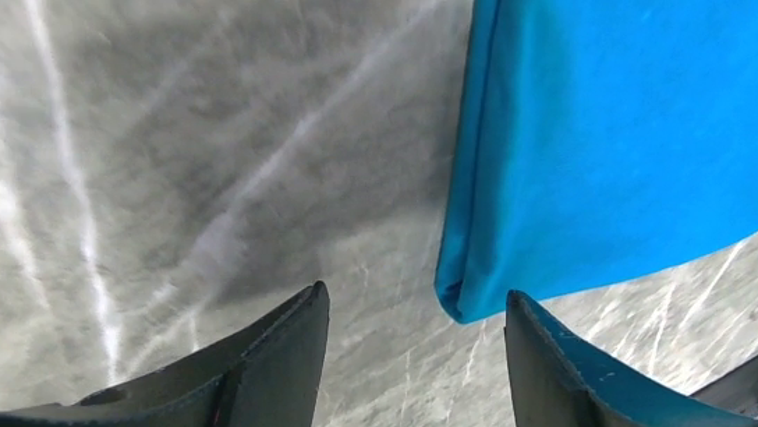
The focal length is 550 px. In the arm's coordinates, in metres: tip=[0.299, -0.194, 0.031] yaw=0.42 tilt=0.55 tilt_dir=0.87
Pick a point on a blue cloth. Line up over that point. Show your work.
Blue cloth: pixel (676, 67)
Where the gripper would land: (382, 254)
Error right in the image ≈ 0.098 m
Error up in the image ≈ 0.044 m
Image right, in the arm's axes = (cos(yaw), sin(yaw)) = (cos(0.42), sin(0.42)) = (0.913, 0.408)
Image up, in the arm's axes = (-sin(yaw), cos(yaw)) = (-0.408, 0.913)
Move = error right × image right + error up × image up = 0.098 × (0.913, 0.408) + 0.044 × (-0.408, 0.913) = (0.072, 0.080) m
Target = tip + move = (0.299, -0.194) + (0.072, 0.080) = (0.371, -0.114) m
Distance to move = √(0.072² + 0.080²) = 0.108 m
Lined up before moving (within 0.02 m)? 0.108 ≥ 0.02, so no
